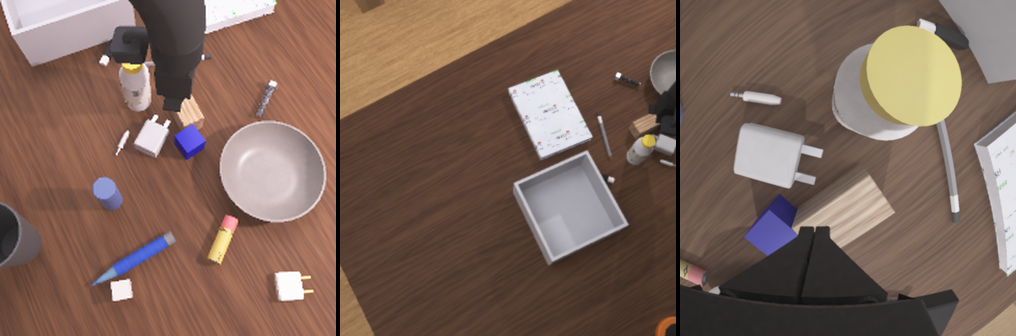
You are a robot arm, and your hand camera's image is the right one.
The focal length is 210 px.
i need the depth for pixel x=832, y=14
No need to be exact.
14cm.

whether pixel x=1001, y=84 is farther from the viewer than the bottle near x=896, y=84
Yep.

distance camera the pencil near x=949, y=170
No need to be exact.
18cm.

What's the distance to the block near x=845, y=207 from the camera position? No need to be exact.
14cm.

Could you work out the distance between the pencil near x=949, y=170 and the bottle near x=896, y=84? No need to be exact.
15cm.

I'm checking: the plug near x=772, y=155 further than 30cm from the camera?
Nope.

